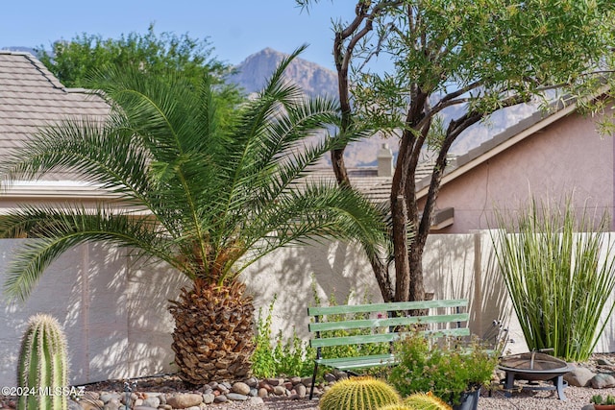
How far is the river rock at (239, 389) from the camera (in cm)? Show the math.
Endpoints: (231, 385), (250, 390)
Actual span ≈ 21.2 cm
Apparent span = √((250 − 231)² + (390 − 385)²) = 20 px
Focal length ≈ 890 px
Depth = focal length × actual span / apparent span = 890 × 21.2 / 20 = 943.4 cm
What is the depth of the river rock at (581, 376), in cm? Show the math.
Endpoints: (564, 375), (594, 375)
Actual span ≈ 36.0 cm
Apparent span = 594 − 564 = 30 px
Depth = focal length × actual span / apparent span = 890 × 36.0 / 30 = 1068.0 cm
